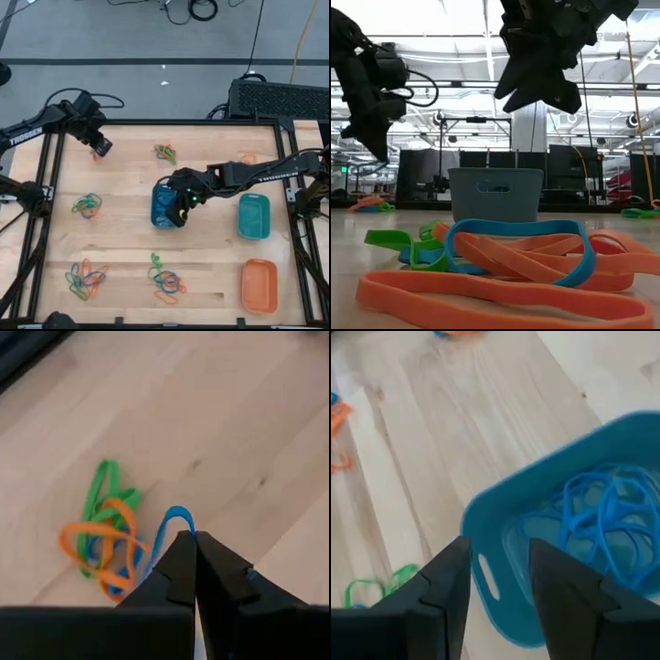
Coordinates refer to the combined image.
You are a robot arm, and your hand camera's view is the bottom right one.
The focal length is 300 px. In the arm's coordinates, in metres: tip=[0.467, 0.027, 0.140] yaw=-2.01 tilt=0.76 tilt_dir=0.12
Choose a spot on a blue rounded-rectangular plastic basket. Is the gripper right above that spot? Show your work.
Blue rounded-rectangular plastic basket: at (656, 432)
Going straight down, the gripper lands at: (569, 563)
Gap right in the image ≈ 0.067 m
Gap up in the image ≈ 0.077 m
Image right, in the arm's axes = (cos(yaw), sin(yaw)) = (cos(-2.01), sin(-2.01)) = (-0.425, -0.905)
Image up, in the arm's axes = (-sin(yaw), cos(yaw)) = (0.905, -0.425)
Move = gap right * image right + gap up * image up = 0.067 * (-0.425, -0.905) + 0.077 * (0.905, -0.425) = (0.041, -0.093) m
Goal = tip + move = (0.467, 0.027) + (0.041, -0.093) = (0.508, -0.066) m
Distance to move = sqrt(0.041^2 + (-0.093)^2) = 0.102 m
Lined up (within 0.02 m)? 0.102 >= 0.02, so no
